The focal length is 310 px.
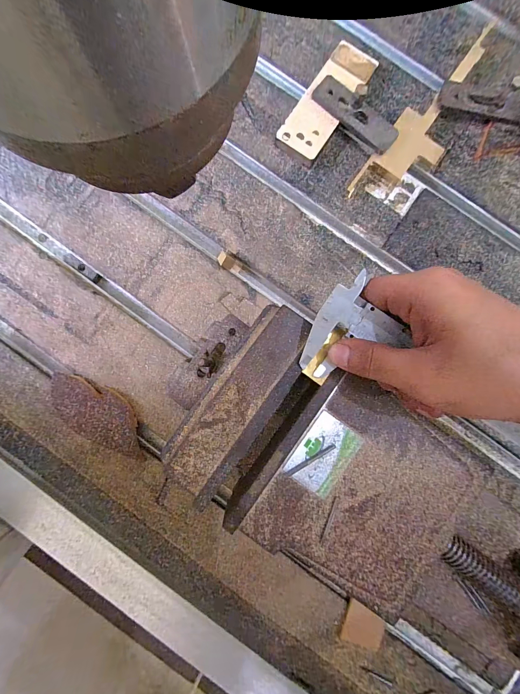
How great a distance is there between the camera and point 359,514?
0.211 meters

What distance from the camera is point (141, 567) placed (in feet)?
1.015

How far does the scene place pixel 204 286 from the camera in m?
0.327

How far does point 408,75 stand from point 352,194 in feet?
0.495

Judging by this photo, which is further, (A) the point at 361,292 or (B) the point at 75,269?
(B) the point at 75,269

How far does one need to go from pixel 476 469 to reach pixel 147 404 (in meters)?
0.284

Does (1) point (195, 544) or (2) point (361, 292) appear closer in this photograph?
(2) point (361, 292)

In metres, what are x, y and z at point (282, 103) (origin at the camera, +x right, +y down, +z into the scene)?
(0.025, -0.268, 0.343)

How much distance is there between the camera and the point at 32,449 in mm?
313

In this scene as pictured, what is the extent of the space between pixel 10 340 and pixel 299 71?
42.6 cm

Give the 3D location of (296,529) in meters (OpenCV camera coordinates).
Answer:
(0.025, 0.123, 0.210)

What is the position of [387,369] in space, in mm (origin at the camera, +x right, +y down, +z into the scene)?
(70, 12, 171)

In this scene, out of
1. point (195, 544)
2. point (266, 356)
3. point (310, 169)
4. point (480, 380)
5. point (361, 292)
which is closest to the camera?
point (480, 380)

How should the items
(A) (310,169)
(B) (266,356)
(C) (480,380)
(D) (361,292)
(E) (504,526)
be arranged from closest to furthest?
(C) (480,380), (D) (361,292), (B) (266,356), (E) (504,526), (A) (310,169)

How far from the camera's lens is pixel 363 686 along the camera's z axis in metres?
0.299

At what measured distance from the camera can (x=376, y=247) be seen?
335 mm

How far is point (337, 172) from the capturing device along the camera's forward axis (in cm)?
34.1

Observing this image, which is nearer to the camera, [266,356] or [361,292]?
[361,292]

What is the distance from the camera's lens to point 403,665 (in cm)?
30.4

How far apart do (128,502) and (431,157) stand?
474 millimetres

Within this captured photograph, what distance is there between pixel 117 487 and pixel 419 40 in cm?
58.1

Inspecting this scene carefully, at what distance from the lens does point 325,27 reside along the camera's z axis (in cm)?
35.0

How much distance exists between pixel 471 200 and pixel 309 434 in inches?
12.55
